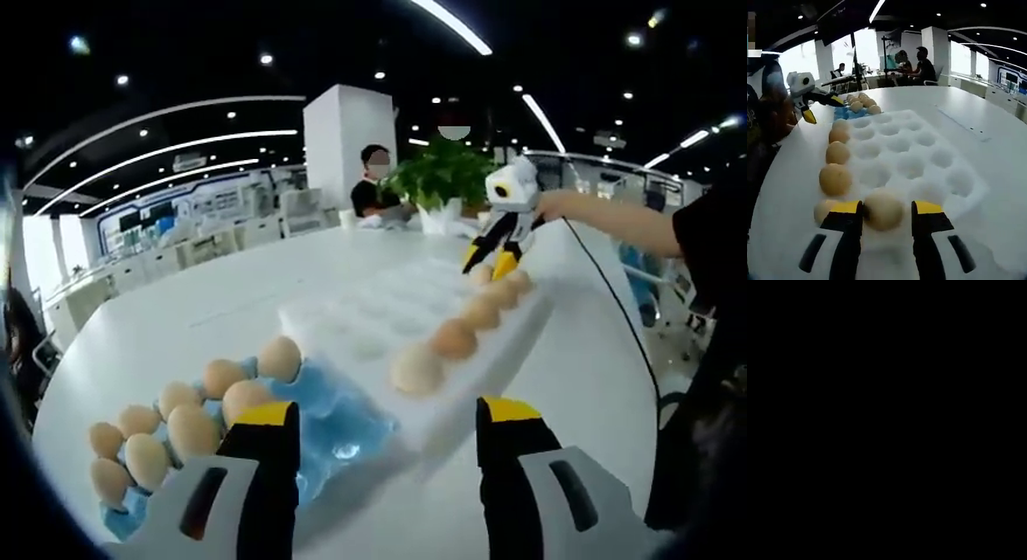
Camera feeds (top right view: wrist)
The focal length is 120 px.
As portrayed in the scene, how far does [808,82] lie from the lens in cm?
28.2

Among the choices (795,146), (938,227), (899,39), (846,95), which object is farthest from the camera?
(899,39)

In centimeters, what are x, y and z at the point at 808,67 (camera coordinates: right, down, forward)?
(-296.2, -277.8, 338.8)

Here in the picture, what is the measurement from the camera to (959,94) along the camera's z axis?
715 millimetres

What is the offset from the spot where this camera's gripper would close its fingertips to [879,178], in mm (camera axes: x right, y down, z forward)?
(-21, -10, 29)

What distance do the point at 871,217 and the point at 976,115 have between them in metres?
0.520

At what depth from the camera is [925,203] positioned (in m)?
0.096

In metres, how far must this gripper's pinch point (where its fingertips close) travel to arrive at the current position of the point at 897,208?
0.025

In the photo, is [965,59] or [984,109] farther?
[965,59]

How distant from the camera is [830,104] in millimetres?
332

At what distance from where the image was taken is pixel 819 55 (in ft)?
10.896

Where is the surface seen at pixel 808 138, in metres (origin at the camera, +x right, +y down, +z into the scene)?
(-0.233, -0.005, 0.317)

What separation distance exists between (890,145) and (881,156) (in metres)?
0.031

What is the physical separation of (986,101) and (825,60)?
5.003 metres

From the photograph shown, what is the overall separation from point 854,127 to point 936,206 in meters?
0.237

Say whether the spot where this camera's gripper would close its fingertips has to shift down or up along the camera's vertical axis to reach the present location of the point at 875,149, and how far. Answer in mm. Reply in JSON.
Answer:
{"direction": "up", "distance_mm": 44}

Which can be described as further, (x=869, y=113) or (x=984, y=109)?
(x=984, y=109)

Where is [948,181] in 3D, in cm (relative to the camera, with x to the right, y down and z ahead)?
(8.0, 5.4, 14.1)

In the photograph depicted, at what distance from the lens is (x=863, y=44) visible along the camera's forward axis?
3453mm

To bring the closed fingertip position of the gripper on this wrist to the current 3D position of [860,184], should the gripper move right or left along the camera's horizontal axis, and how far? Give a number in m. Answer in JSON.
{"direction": "left", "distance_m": 0.044}

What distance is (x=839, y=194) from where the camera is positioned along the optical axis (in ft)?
0.419

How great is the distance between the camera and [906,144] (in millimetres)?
214

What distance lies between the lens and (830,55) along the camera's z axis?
348.2cm

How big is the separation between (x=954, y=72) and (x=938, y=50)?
1.524 m

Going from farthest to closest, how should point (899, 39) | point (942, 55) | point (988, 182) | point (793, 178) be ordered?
point (942, 55) > point (899, 39) > point (793, 178) > point (988, 182)

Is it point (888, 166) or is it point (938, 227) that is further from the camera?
point (888, 166)

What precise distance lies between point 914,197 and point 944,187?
4.1 cm
